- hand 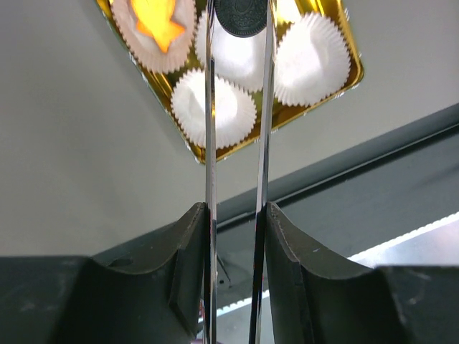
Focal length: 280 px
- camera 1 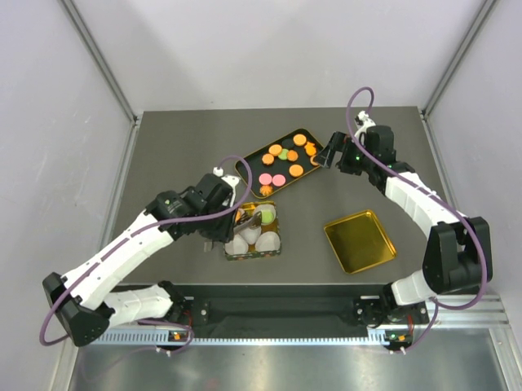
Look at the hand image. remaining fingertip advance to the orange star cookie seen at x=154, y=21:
17.1 cm
